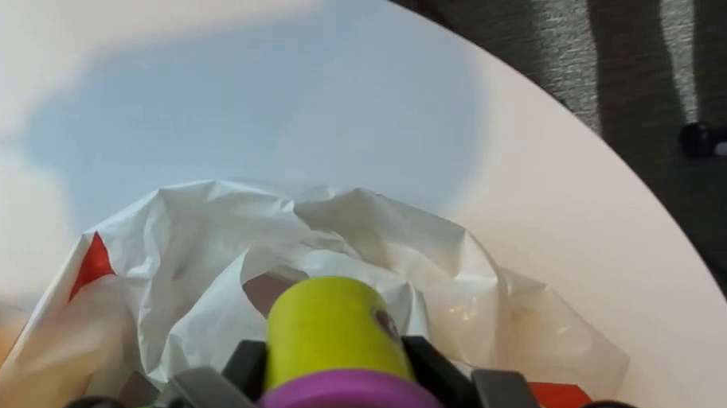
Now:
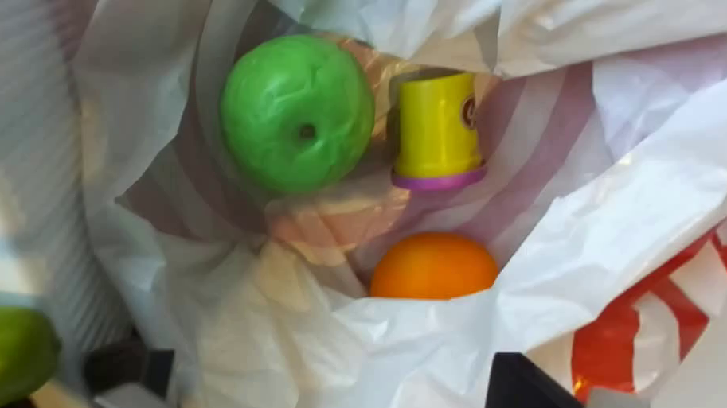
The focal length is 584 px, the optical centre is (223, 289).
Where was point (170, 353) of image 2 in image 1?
on the gripper
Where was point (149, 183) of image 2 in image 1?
out of view
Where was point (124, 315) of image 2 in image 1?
out of view
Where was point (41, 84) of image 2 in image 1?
out of view
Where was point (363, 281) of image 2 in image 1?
out of view
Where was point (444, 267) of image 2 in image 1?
out of view
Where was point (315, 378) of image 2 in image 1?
out of view
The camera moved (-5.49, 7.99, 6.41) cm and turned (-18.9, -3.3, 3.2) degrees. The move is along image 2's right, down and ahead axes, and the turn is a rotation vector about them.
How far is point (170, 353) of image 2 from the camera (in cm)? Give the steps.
In image 1: it moves with the camera, so can't triangulate
Depth ≈ 14.7 cm
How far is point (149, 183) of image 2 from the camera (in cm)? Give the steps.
In image 1: out of view, so can't triangulate
Depth ≈ 30.8 cm
